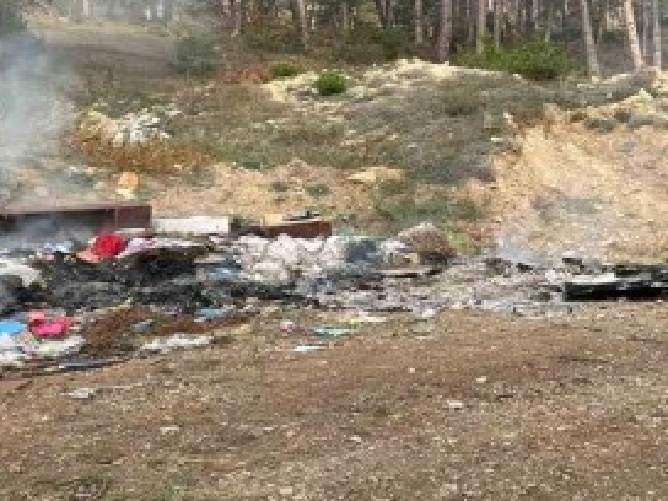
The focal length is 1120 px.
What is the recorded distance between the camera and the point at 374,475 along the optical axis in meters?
4.98

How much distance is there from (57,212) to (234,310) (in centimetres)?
351

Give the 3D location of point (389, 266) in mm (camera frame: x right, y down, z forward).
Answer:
(568, 157, 11245)

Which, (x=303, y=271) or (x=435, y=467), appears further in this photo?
(x=303, y=271)

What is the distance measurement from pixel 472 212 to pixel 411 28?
28.2 meters

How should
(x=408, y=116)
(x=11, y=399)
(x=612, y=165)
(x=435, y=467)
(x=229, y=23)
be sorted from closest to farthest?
(x=435, y=467), (x=11, y=399), (x=612, y=165), (x=408, y=116), (x=229, y=23)

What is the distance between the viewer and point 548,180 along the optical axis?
14562 millimetres

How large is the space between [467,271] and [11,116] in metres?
8.33

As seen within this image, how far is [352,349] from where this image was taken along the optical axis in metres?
7.68

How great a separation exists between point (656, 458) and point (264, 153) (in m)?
12.6

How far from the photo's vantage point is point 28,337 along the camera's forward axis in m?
8.46

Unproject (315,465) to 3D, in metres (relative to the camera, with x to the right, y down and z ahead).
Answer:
(-0.07, 0.97, 5.15)

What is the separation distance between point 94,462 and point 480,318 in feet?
13.2

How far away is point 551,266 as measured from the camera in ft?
37.2

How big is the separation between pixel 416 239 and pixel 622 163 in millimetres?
4302

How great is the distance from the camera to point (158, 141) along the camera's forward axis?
57.0 ft

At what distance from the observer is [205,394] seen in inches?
259

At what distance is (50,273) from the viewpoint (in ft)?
34.0

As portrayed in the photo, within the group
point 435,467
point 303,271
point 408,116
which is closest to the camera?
point 435,467

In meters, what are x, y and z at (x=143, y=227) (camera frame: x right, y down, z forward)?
(-2.04, -0.26, 12.49)

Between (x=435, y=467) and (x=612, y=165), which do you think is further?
(x=612, y=165)

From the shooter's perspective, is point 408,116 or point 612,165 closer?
point 612,165

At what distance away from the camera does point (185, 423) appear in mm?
5973
